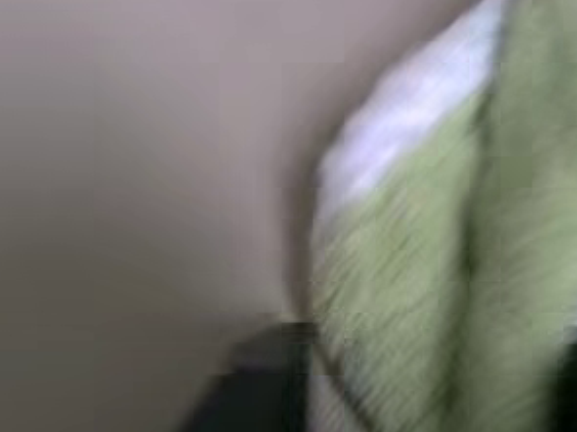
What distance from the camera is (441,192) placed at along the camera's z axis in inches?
4.12

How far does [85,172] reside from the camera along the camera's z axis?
0.113 metres

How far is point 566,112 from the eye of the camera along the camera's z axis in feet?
0.320

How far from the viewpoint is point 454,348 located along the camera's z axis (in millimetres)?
97

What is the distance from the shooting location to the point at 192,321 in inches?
4.00

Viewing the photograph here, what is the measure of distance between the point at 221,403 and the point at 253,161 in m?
0.046

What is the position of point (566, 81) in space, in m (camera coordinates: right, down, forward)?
(0.036, -0.018, 0.100)

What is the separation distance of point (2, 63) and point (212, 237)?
0.043m

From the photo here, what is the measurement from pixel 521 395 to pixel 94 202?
0.064 meters

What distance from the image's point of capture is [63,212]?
110 millimetres

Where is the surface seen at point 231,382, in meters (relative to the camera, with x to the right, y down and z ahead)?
(-0.006, 0.018, 0.083)

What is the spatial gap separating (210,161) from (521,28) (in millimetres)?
49

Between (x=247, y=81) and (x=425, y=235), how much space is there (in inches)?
1.66

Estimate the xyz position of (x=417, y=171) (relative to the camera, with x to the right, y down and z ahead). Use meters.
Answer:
(0.018, -0.006, 0.106)

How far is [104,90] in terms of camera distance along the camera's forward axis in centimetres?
12.2

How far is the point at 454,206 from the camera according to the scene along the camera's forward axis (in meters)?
0.104

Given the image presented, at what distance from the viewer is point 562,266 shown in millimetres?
89

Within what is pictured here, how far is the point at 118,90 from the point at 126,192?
0.019 metres
